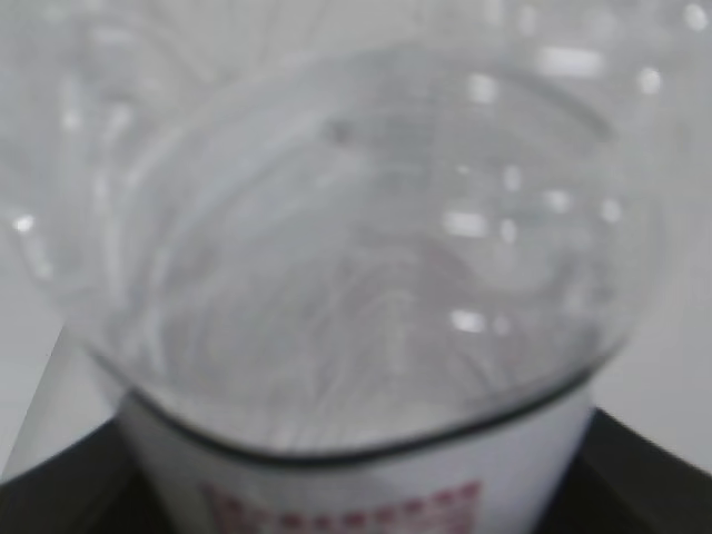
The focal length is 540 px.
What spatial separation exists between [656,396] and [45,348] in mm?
381

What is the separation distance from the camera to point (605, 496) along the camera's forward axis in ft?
0.216

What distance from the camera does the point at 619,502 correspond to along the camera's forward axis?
0.064m

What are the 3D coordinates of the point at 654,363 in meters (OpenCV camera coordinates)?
(0.155, 0.061, 0.288)

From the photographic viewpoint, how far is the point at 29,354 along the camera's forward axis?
366 mm

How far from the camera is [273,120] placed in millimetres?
298

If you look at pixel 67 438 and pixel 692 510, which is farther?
pixel 67 438

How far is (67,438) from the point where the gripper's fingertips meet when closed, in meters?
0.336

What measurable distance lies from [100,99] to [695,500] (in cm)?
31.7

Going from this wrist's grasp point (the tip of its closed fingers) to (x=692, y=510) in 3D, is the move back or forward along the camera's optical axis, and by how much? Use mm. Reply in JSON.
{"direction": "back", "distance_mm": 60}

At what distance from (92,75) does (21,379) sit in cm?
20.9

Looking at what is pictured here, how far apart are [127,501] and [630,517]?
0.058 meters

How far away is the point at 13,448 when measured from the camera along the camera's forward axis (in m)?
0.375

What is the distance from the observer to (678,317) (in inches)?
11.50

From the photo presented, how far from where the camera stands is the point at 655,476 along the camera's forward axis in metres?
0.070

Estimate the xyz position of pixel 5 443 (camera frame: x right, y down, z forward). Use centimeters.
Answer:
(-23.4, 13.0, 36.4)

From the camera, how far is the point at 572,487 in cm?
7.2

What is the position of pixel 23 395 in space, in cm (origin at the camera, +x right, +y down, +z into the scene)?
(-22.6, 10.0, 37.1)

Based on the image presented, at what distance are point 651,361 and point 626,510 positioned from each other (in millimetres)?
259

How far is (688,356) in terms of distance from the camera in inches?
11.24

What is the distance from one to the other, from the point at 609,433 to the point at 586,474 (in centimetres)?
1.3
